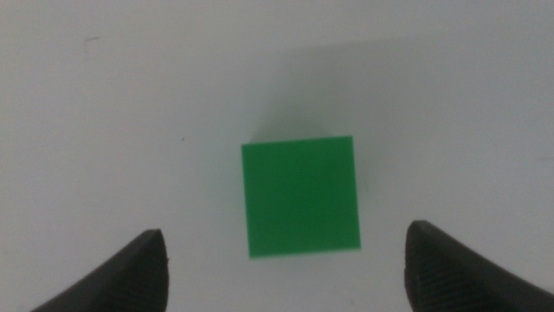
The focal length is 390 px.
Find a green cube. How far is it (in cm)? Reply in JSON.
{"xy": [299, 172], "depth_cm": 17.0}
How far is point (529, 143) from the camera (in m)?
0.23
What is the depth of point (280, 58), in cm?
22.2
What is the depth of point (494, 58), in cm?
22.4
